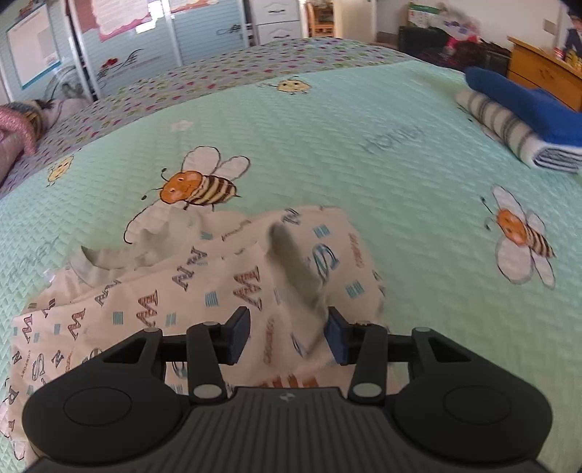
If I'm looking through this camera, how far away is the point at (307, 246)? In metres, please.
0.198
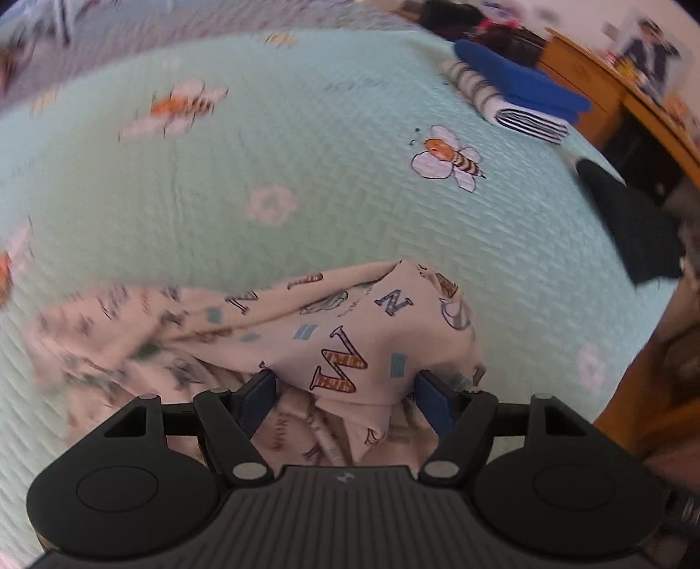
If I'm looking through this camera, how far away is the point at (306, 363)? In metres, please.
0.143
